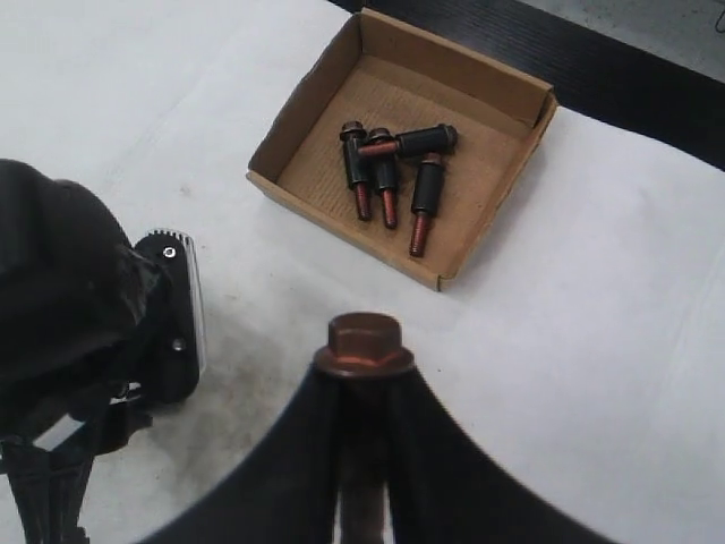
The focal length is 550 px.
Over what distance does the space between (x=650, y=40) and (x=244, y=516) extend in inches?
55.78

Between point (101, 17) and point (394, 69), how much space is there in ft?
0.865

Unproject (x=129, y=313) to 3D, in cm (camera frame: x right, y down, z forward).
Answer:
(-7.6, 2.2, 18.1)

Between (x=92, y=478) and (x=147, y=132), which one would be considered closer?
(x=92, y=478)

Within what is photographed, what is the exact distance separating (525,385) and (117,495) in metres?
0.274

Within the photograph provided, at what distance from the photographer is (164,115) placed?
44.8 centimetres

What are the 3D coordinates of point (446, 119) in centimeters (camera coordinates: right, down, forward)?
(6.2, -9.5, 41.7)

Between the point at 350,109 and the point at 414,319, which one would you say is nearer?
the point at 414,319

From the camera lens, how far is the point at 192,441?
0.369m

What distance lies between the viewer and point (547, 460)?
1.120 feet

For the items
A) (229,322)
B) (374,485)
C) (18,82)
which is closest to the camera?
(374,485)

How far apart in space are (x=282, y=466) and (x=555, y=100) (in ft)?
1.153

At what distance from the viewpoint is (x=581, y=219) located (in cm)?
38.4

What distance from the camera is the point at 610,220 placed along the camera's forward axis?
381 mm

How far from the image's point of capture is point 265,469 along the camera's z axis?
0.076 meters

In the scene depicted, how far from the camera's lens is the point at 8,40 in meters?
0.490

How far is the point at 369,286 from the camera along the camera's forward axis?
0.387m

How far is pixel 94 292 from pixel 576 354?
0.295m

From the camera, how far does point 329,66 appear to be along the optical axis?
414 millimetres

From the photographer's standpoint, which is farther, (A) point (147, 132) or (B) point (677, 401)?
(A) point (147, 132)

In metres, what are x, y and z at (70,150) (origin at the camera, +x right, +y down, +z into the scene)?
(-0.235, -0.077, 0.448)

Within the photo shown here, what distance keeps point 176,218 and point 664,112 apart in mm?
365

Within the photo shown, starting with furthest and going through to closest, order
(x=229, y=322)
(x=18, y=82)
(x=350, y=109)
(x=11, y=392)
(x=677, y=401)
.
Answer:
(x=18, y=82) > (x=350, y=109) > (x=229, y=322) > (x=677, y=401) > (x=11, y=392)
